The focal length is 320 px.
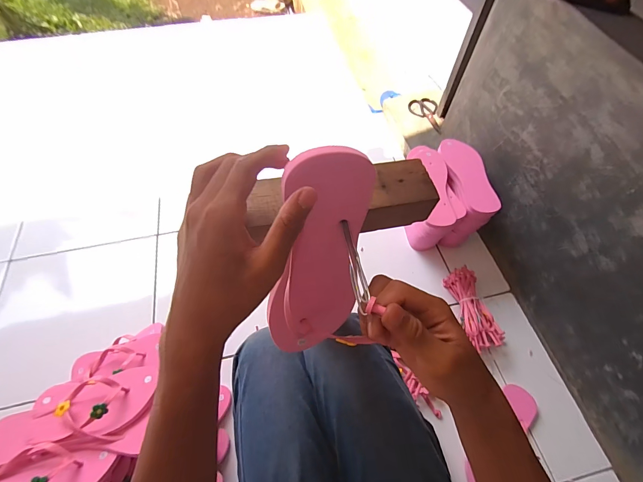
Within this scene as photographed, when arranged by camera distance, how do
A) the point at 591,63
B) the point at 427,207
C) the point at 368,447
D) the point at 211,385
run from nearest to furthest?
the point at 211,385 < the point at 427,207 < the point at 368,447 < the point at 591,63

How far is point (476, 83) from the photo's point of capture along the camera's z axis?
86.6 centimetres

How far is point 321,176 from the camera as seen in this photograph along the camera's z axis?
0.830ft

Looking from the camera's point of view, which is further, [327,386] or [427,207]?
[327,386]

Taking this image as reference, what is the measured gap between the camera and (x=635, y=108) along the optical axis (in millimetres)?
519

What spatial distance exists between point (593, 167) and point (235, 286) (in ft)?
2.312

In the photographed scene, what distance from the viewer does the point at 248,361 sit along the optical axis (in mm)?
479

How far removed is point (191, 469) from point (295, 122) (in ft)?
4.815

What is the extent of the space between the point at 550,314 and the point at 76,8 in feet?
9.588

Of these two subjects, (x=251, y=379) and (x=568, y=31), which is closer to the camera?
(x=251, y=379)

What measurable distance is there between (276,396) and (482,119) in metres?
0.842

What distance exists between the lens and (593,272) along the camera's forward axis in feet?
2.068

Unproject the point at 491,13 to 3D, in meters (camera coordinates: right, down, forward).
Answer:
(0.410, -0.550, 0.781)

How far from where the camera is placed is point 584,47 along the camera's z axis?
0.580 metres

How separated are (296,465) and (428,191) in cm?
37.1

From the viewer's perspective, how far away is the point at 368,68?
152.8cm

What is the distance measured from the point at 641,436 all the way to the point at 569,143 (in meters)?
0.556

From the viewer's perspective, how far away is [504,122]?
79.1cm

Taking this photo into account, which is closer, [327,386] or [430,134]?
[327,386]

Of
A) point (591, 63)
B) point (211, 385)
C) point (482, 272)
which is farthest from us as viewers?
point (482, 272)

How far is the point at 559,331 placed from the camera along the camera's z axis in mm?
729

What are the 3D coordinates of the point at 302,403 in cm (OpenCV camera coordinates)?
(-2.7, 22.9, 45.6)

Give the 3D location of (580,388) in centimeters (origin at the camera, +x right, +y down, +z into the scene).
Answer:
(55.8, 31.9, 69.6)
